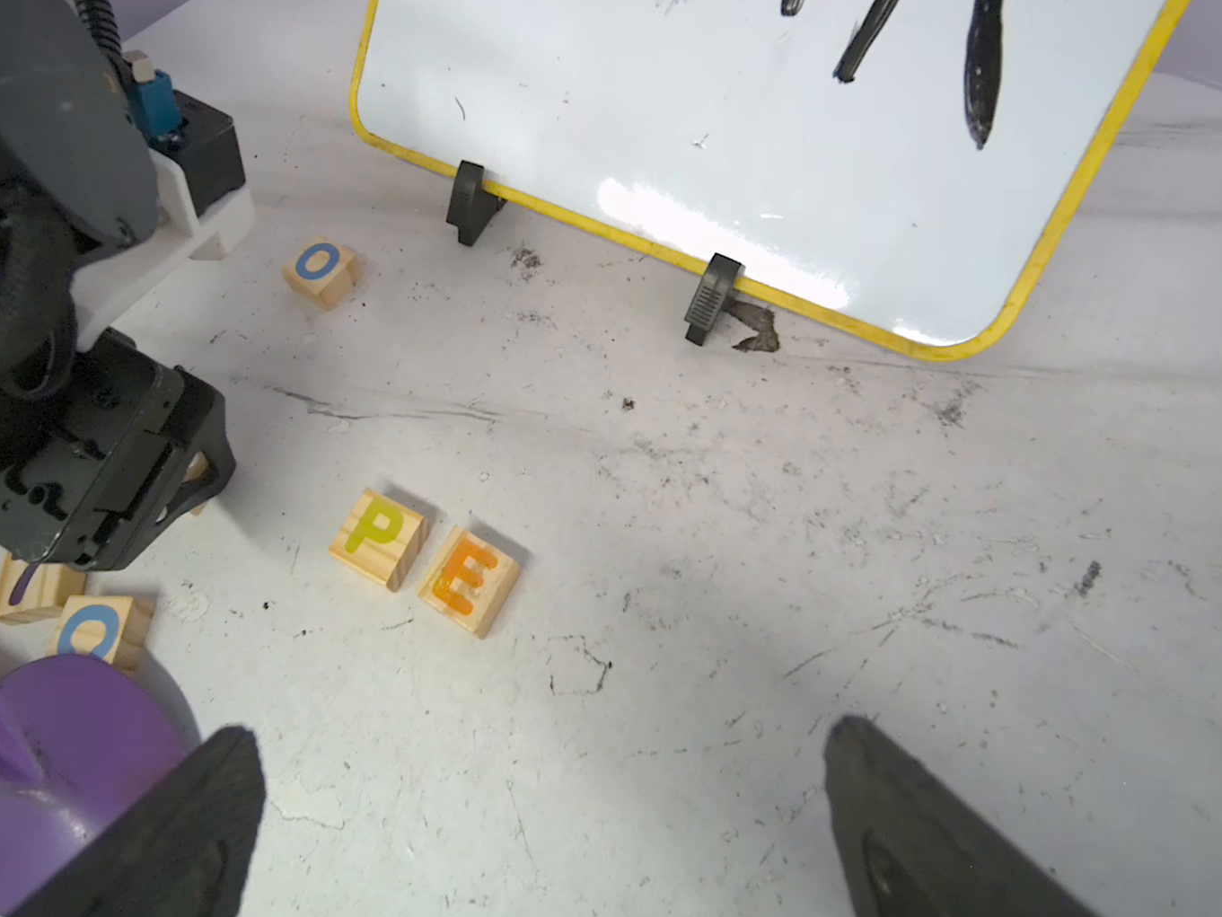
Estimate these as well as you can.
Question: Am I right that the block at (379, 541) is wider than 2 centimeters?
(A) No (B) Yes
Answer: B

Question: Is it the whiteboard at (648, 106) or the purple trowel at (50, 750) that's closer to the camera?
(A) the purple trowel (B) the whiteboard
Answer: A

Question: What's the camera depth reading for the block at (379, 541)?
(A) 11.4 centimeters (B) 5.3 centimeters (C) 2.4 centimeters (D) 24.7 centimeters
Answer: D

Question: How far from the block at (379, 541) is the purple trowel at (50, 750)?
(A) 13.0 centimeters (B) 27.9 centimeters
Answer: A

